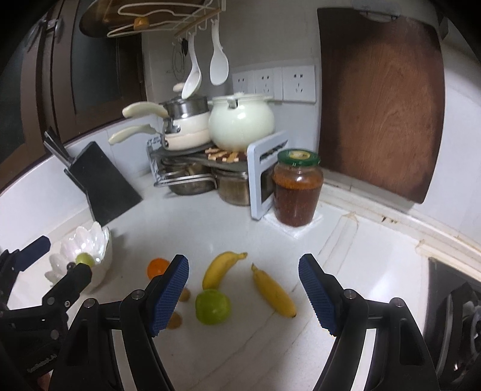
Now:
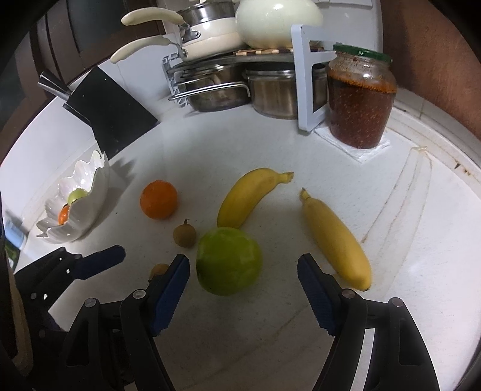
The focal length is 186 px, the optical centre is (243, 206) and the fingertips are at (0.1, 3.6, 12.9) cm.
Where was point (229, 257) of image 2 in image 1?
[212, 302]
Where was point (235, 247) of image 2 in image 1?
[215, 298]
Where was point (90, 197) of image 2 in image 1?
[102, 263]
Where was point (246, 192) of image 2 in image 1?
[218, 267]
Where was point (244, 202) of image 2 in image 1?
[217, 274]
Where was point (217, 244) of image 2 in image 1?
[205, 296]
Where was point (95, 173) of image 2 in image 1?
[105, 245]
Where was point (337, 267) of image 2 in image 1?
[275, 307]
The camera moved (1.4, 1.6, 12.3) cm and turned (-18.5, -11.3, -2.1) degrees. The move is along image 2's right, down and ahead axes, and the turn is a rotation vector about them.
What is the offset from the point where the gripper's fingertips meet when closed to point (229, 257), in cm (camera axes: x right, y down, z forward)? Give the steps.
Same point in image 1: (212, 302)
Lens distortion: too large to triangulate
Estimated depth ≈ 11.5 cm
Right of the camera = (x - centre x) × depth / focal length = (229 - 243) × 11.5 / 186 = -0.9 cm
Down from the camera = (y - centre y) × depth / focal length = (257 - 206) × 11.5 / 186 = 3.2 cm
From the fingertips = (right, down, depth) - fingertips = (-0.9, 3.2, 11.5) - (0.1, 3.6, 12.9) = (-1.0, -0.4, -1.4) cm
Between the fingers? yes
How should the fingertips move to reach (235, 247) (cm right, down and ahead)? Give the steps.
Same point in image 1: (215, 298)
Lens distortion: too large to triangulate
Estimated depth ≈ 11.8 cm
Right of the camera = (x - centre x) × depth / focal length = (235 - 243) × 11.8 / 186 = -0.5 cm
Down from the camera = (y - centre y) × depth / focal length = (247 - 206) × 11.8 / 186 = 2.6 cm
From the fingertips = (right, down, depth) - fingertips = (-0.5, 2.6, 11.8) - (0.1, 3.6, 12.9) = (-0.6, -1.0, -1.1) cm
Between the fingers? maybe
